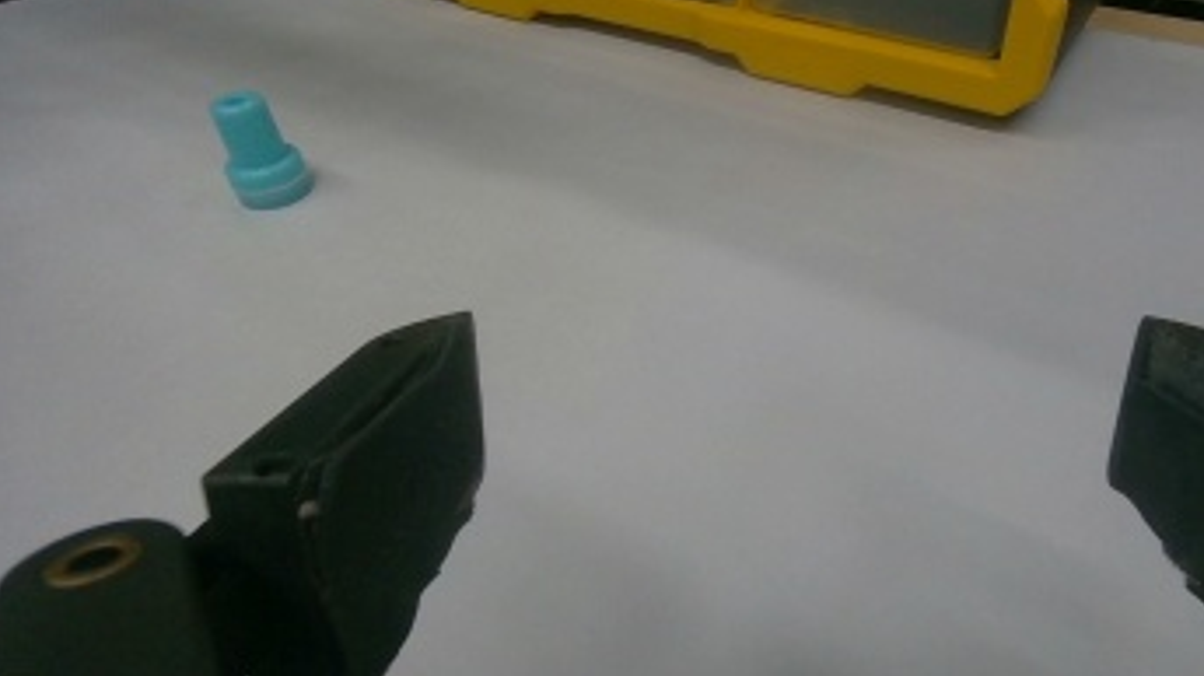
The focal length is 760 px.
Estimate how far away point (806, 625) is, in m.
0.157
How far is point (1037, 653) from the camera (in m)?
0.151
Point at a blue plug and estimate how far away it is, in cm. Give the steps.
Position in the image: (260, 155)
Edges: (224, 172), (282, 133)
Apparent span = sqrt((282 - 224)**2 + (172 - 133)**2) = 70 px
Physical span ~ 2.5 cm
Depth = focal length * physical span / apparent span = 760 * 2.5 / 70 = 27.1 cm
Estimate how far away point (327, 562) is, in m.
0.064
